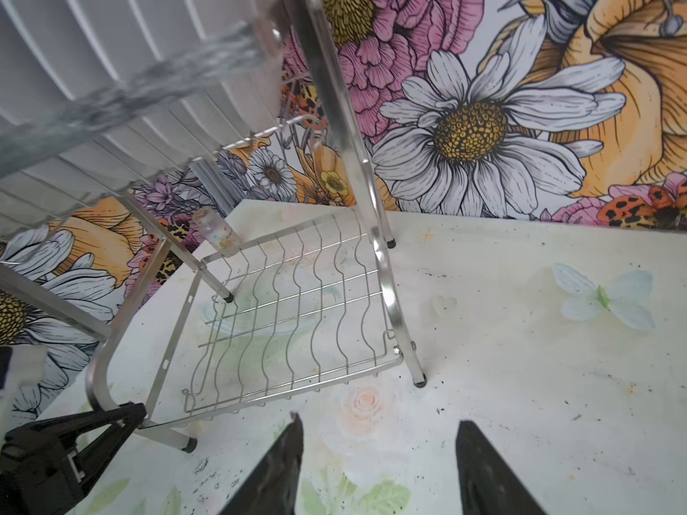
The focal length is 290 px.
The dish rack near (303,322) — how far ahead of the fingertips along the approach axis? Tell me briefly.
About 305 mm.
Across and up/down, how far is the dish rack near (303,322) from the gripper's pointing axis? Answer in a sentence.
You'd move 123 mm left and 183 mm down.
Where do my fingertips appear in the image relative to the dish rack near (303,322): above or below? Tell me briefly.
The fingertips appear below the dish rack near (303,322) in the image.
